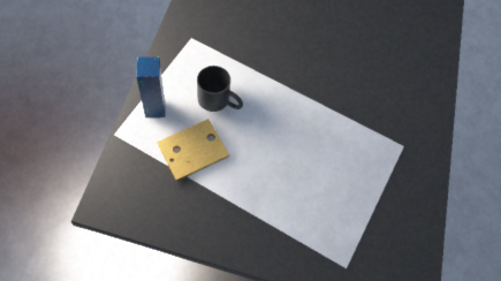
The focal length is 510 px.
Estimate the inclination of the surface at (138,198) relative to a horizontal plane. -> around 0 deg
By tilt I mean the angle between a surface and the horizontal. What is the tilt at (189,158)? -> around 0 deg
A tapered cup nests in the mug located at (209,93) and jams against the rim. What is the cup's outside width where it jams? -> around 0.07 m
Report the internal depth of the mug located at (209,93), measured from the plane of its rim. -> around 0.07 m
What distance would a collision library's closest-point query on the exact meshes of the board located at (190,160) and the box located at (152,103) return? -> around 0.05 m
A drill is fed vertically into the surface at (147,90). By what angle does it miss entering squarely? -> around 90 deg
